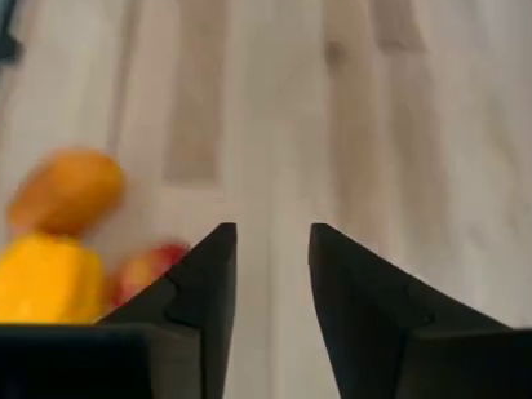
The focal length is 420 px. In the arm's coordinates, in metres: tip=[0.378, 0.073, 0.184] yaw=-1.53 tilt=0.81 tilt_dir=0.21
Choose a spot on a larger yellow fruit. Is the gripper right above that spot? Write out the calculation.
Larger yellow fruit: pixel (43, 284)
Where the gripper would land: (297, 316)
Offset right in the image ≈ -0.151 m
Offset up in the image ≈ 0.013 m
Image right, in the arm's axes = (cos(yaw), sin(yaw)) = (cos(-1.53), sin(-1.53)) = (0.041, -0.999)
Image up, in the arm's axes = (-sin(yaw), cos(yaw)) = (0.999, 0.041)
Move = offset right * image right + offset up * image up = -0.151 * (0.041, -0.999) + 0.013 * (0.999, 0.041) = (0.007, 0.151) m
Target = tip + move = (0.378, 0.073) + (0.007, 0.151) = (0.385, 0.224) m
Distance to move = sqrt(0.007^2 + 0.151^2) = 0.151 m
Lined up (within 0.02 m)? 0.151 >= 0.02, so no
